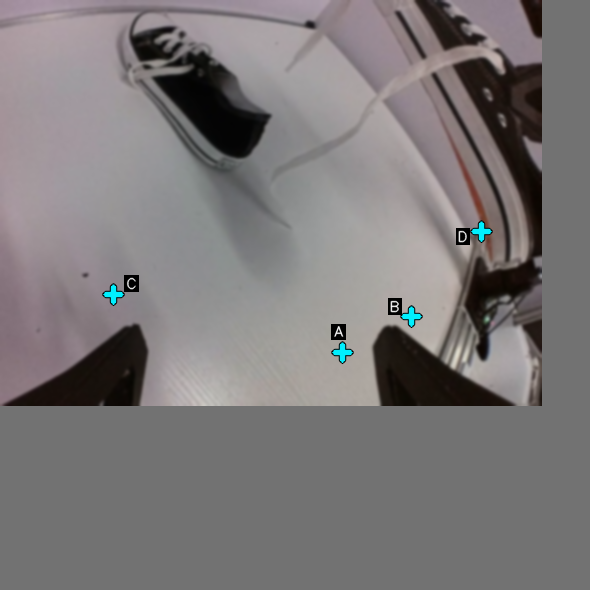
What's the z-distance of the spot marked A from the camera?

27.0 cm

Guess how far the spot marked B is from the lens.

35.0 cm

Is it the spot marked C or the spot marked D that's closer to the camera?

the spot marked C

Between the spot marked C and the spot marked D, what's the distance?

80.6 cm

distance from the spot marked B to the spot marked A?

14.9 cm

